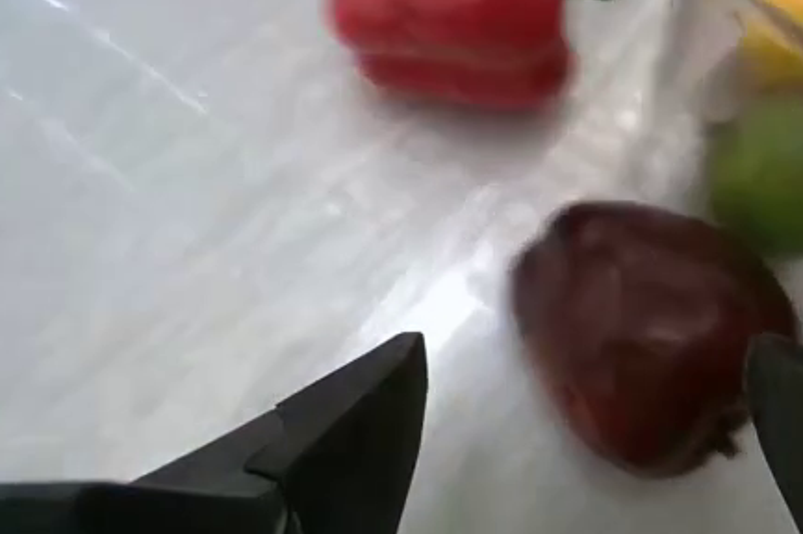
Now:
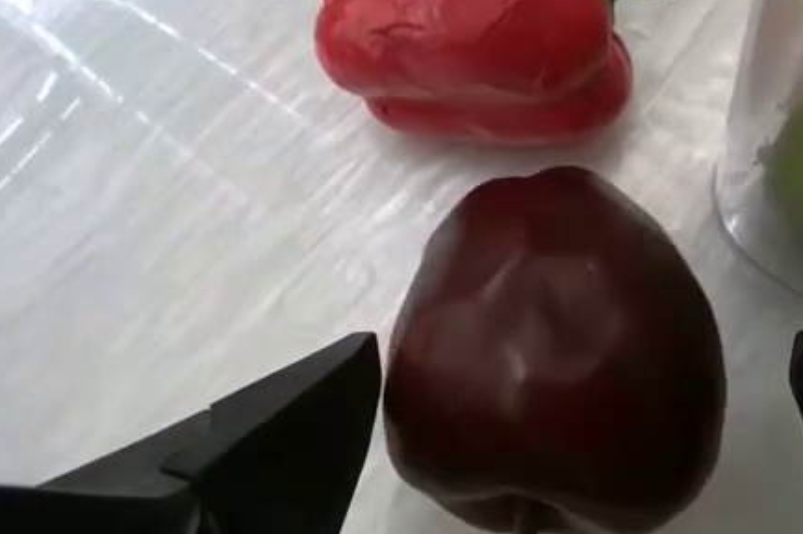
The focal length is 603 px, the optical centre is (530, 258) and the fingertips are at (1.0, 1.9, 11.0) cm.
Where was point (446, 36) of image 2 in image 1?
[445, 9]
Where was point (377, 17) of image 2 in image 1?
out of view
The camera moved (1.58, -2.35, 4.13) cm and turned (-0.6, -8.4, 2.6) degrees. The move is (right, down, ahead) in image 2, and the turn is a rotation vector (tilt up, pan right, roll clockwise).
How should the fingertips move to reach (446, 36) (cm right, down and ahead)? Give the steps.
Same point in image 1: (445, 9)
Lens distortion: small
Corrected for the turn = (445, 9) rotated by (0.6, 8.4, -2.6) degrees = (523, 6)
Disparity in x = 523 - 446 = 77 px
Pixels from centre = 523 - 530 = -7 px
Depth = (focal length × move right - pixels from centre × move ahead) / disparity = (603 × 1.58 - (-7) × 4.13) / 77 = (952.74 - (-28.91)) / 77 = 981.65 / 77 = 12.7 cm
Right of the camera = (x - centre x) × depth / focal length = (446 - 530) × 12.7 / 603 = -1.8 cm
Down from the camera = (y - centre y) × depth / focal length = (36 - 258) × 12.7 / 603 = -4.7 cm
Offset = (right, down, depth) - fingertips = (-1.8, -4.7, 12.7) - (1.0, 1.9, 11.0) = (-2.8, -6.6, 1.7) cm
Would the fingertips close on that exact spot? no
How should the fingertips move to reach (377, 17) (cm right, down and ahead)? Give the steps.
Same point in image 1: out of view, so can't triangulate
Estimated depth ≈ 13.8 cm
Right of the camera = (x - centre x) × depth / focal length = (377 - 530) × 13.8 / 603 = -3.5 cm
Down from the camera = (y - centre y) × depth / focal length = (17 - 258) × 13.8 / 603 = -5.5 cm
Offset = (right, down, depth) - fingertips = (-3.5, -5.5, 13.8) - (1.0, 1.9, 11.0) = (-4.5, -7.4, 2.8) cm
Would the fingertips close on that exact spot? no
